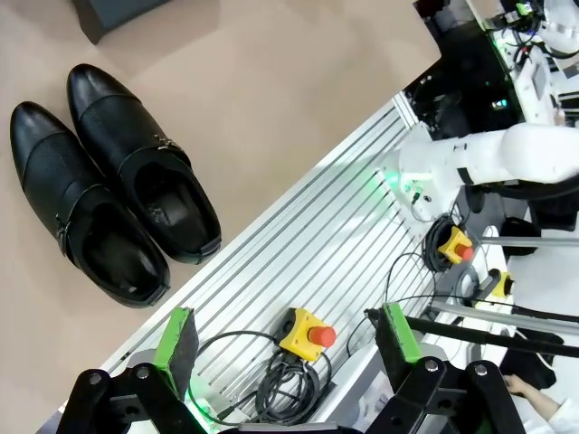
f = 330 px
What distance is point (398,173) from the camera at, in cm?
about 75.5 centimetres
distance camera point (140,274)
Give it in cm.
about 28.3 centimetres
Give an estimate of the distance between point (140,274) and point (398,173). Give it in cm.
about 64.1 centimetres
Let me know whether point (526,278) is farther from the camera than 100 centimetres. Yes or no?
yes
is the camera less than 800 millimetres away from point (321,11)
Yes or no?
yes
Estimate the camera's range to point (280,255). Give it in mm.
about 619 millimetres
